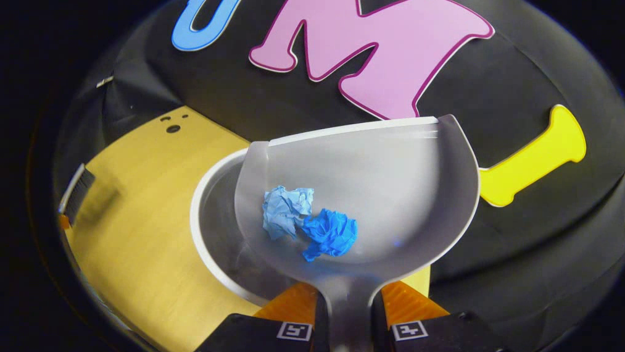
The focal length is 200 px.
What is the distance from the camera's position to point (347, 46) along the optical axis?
0.26 m

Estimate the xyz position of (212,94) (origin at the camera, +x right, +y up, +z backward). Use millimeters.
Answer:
(-311, 276, -494)

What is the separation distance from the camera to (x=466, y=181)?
4.36 inches

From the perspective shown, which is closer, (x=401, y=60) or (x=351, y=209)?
(x=351, y=209)

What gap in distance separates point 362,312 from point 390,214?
8.3 cm

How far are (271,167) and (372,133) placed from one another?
0.10m

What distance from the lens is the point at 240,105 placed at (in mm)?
484

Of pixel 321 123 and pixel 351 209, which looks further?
pixel 321 123

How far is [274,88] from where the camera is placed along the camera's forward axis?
1.291 feet

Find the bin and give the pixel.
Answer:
[215,231]

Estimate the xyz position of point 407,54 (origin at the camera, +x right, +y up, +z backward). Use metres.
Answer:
(0.132, 0.216, -0.222)

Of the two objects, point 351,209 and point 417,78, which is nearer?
point 351,209

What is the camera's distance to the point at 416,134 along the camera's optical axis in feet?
0.48

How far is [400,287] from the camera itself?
9.1 cm

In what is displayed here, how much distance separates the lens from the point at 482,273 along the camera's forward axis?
392 millimetres

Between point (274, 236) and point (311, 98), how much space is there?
0.32m

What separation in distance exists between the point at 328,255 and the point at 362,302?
0.05 metres

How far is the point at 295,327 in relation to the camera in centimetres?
5.9

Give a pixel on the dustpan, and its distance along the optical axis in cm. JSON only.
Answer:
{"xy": [363, 194], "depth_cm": 14.8}
